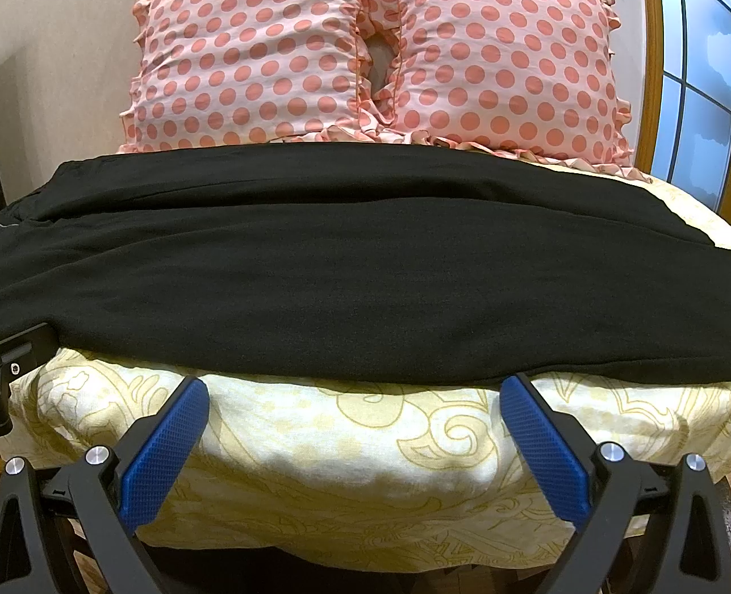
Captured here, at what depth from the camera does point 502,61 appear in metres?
0.39

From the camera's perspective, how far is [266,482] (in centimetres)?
10.1

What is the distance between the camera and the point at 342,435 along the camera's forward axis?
0.341 ft

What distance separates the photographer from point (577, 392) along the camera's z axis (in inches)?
4.33

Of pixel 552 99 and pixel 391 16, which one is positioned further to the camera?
pixel 391 16

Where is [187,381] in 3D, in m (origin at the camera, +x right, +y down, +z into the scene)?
(-0.057, 0.028, 0.101)

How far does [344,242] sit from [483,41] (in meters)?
0.42

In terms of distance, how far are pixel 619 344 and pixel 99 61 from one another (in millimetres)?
956

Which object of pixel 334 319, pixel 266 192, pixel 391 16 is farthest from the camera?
pixel 391 16

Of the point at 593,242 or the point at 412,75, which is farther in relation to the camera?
the point at 412,75

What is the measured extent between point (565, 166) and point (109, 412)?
1.834 feet

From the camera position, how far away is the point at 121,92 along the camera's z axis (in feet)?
1.74

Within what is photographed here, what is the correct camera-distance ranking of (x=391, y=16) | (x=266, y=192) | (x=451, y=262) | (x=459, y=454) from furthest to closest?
(x=391, y=16), (x=266, y=192), (x=451, y=262), (x=459, y=454)

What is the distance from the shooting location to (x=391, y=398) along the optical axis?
0.12m

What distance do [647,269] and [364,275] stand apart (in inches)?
6.86

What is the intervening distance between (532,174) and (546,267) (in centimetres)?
15.9

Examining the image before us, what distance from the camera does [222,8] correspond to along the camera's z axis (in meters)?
0.39

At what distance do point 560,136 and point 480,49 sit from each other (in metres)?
0.17

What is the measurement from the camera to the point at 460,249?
0.18 metres

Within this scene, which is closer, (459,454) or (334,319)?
(459,454)

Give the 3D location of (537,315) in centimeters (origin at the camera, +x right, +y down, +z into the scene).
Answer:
(7.1, 0.8, 13.4)

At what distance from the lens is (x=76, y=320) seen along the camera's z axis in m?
0.12

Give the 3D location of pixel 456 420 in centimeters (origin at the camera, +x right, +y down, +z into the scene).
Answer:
(3.0, 4.0, 10.8)
